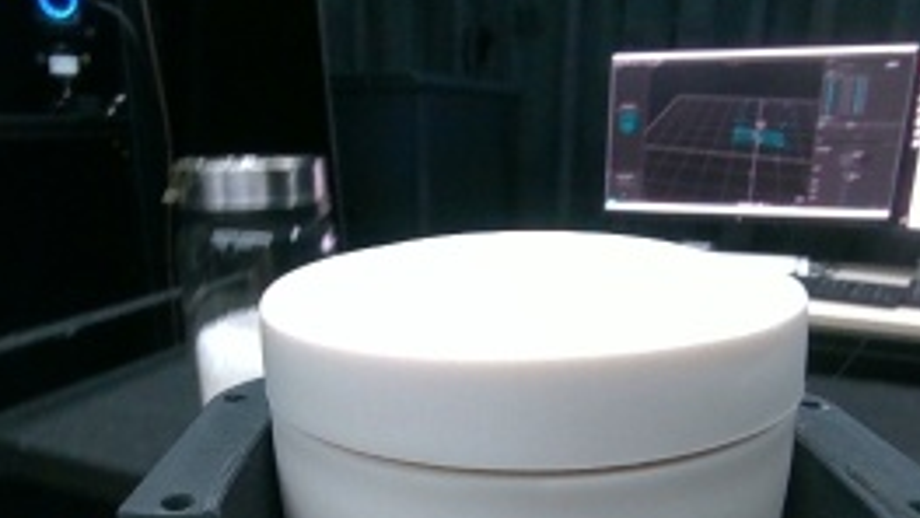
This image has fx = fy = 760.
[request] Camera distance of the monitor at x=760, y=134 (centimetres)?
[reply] It's 180.9cm away.
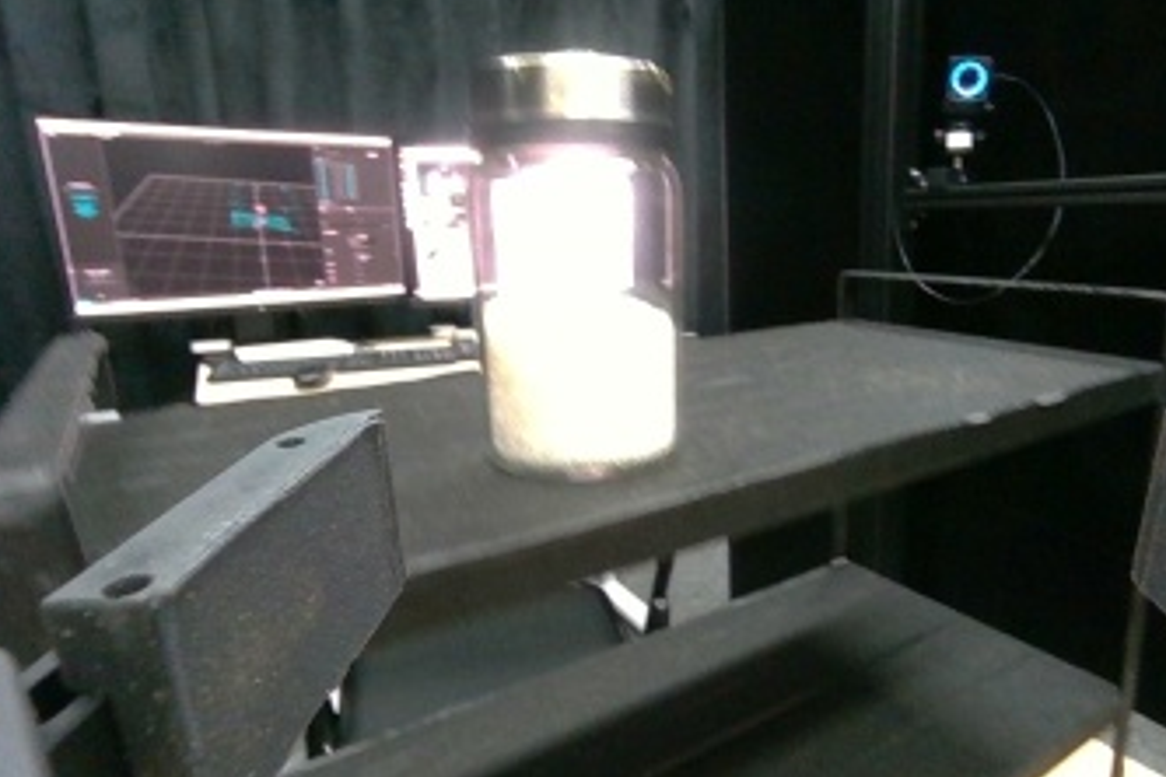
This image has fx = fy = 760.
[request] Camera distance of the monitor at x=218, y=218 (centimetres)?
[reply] It's 165.2cm away.
